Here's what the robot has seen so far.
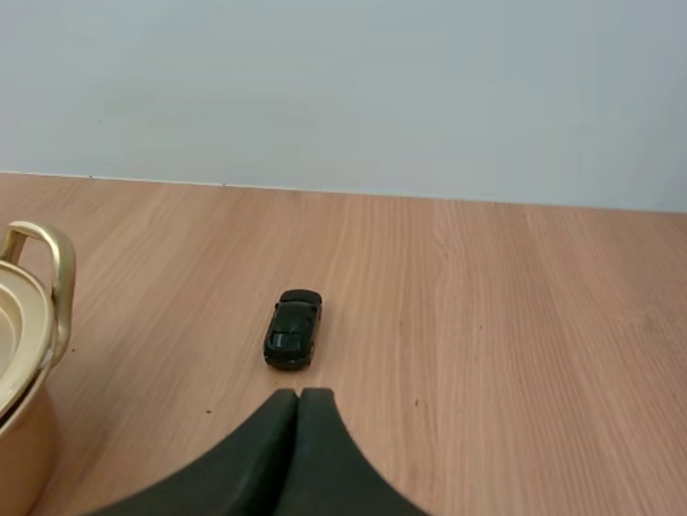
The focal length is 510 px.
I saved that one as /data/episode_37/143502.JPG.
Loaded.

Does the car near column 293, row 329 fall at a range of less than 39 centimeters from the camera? Yes.
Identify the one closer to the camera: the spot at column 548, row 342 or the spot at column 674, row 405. The spot at column 674, row 405, by the look of it.
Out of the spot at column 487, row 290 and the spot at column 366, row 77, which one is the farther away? The spot at column 366, row 77 is the more distant one.
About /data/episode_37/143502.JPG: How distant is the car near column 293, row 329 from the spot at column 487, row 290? Looks like 14.7 centimeters.
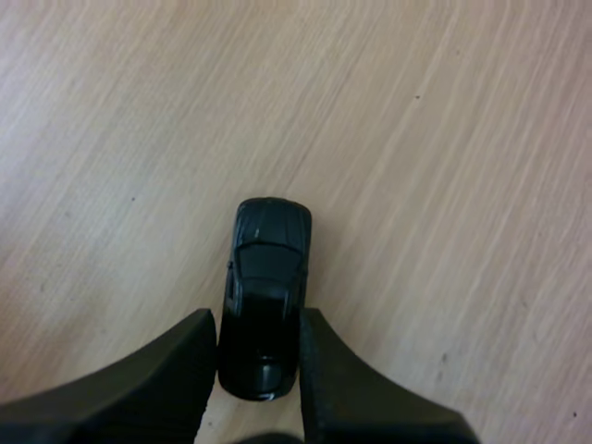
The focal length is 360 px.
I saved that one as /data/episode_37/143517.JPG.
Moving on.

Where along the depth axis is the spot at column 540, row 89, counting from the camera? I'd say 14.4 centimeters.
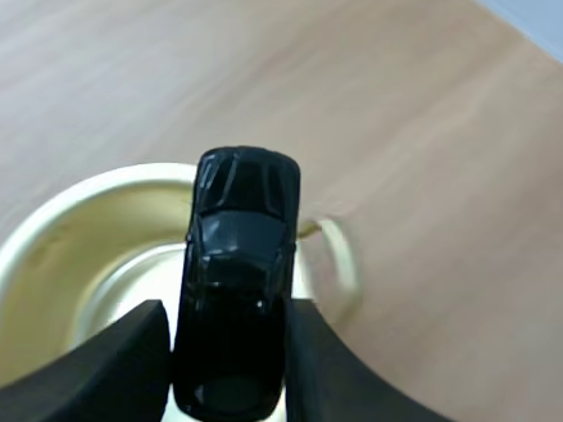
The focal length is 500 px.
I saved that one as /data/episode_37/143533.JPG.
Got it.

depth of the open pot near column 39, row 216 It's roughly 25.9 centimeters from the lens.
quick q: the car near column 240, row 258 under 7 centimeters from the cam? No.
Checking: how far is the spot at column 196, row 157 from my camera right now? The spot at column 196, row 157 sits about 35.1 centimeters away.
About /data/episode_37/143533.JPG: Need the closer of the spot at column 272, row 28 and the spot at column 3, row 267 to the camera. The spot at column 3, row 267, I think.
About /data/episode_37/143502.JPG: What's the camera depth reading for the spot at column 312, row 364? Close to 30.4 centimeters.
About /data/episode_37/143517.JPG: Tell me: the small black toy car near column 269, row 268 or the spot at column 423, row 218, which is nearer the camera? Pretty sure it's the small black toy car near column 269, row 268.
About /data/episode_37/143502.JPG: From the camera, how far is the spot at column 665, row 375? Roughly 29.2 centimeters from the viewpoint.
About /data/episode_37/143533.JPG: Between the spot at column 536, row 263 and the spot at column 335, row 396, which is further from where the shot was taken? It's the spot at column 536, row 263.
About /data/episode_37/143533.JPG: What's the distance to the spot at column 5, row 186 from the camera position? 35.2 centimeters.
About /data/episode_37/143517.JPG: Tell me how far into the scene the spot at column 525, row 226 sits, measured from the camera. 13.8 centimeters or so.
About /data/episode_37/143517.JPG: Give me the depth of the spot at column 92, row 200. Around 13.4 centimeters.
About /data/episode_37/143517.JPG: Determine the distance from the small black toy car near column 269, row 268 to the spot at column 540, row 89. It comes to 13.1 centimeters.
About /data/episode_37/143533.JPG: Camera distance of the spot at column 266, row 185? Depth: 11.7 centimeters.
